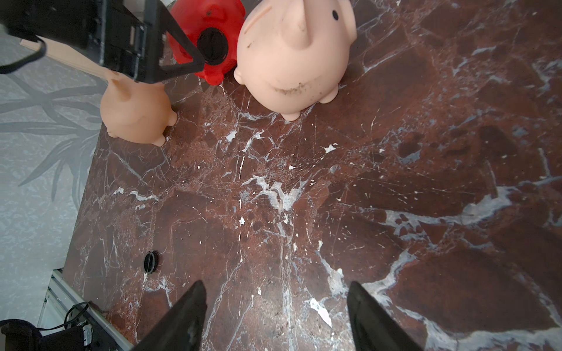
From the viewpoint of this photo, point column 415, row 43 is 20.1 centimetres away.
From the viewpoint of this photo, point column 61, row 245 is 58.3 centimetres away.
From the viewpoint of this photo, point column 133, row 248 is 38.6 centimetres away.
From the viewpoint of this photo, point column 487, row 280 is 14.5 centimetres away.
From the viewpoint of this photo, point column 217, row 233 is 28.4 centimetres away.
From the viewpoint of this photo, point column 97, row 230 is 47.9 centimetres away.
